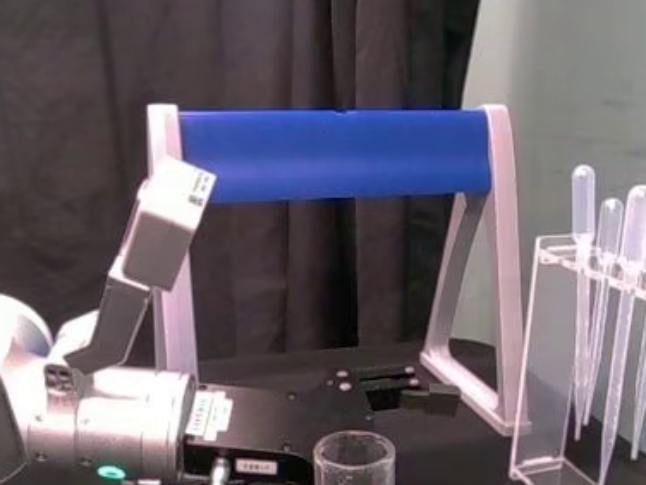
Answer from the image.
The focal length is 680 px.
Find the depth of the spot at x=530, y=178. Answer in inches.
45.3 inches.
Is the spot at x=371, y=122 or the spot at x=54, y=288 the nearer one?
The spot at x=371, y=122.
Can you tell if the spot at x=284, y=332 is closer to the camera than the spot at x=550, y=353? (yes/no)
No.
Camera-to-spot at x=543, y=475 range in inches?
19.6 inches.
The spot at x=359, y=478 is less than 7.3 inches from camera, true? (yes/no)
Yes.
Find the distance between the spot at x=371, y=122 and the spot at x=284, y=332. Answer in inches.
24.2 inches.
